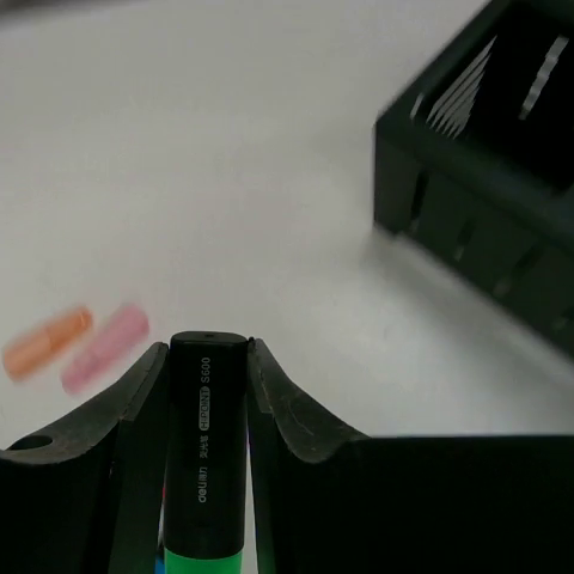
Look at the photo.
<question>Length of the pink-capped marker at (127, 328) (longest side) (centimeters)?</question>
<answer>Roughly 8.7 centimeters</answer>
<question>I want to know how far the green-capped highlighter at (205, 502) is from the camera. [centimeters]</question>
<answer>Roughly 12.7 centimeters</answer>
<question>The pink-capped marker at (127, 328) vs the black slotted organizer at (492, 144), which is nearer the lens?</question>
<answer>The black slotted organizer</answer>
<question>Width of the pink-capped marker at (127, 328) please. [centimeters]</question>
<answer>Roughly 2.5 centimeters</answer>
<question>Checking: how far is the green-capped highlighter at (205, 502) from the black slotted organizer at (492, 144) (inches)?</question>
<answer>Roughly 11.7 inches</answer>
